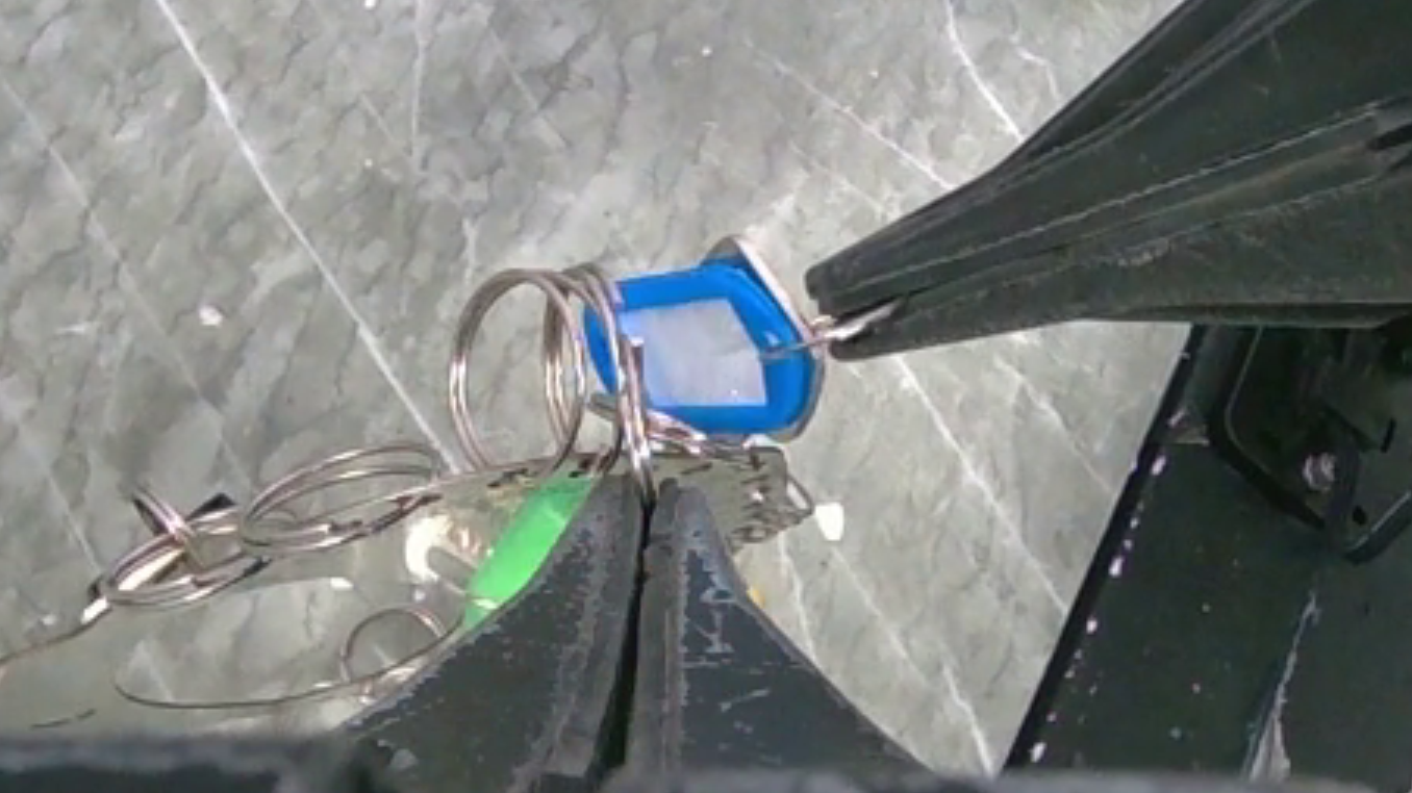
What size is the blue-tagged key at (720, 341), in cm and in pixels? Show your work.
Physical span ≈ 2.1 cm
Edge pixels: (693, 267), (753, 431)
Span in pixels = sqrt((753 - 693)^2 + (431 - 267)^2) = 175 px
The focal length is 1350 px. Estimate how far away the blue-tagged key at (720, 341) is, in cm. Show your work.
Distance = focal length * physical span / span in pixels = 1350 * 2.1 / 175 = 16.2 cm
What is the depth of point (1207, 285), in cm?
13.5
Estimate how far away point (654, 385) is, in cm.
16.1
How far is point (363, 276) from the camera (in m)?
0.327
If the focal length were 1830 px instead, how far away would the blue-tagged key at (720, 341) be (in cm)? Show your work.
Distance = focal length * physical span / span in pixels = 1830 * 2.1 / 175 = 22.0 cm
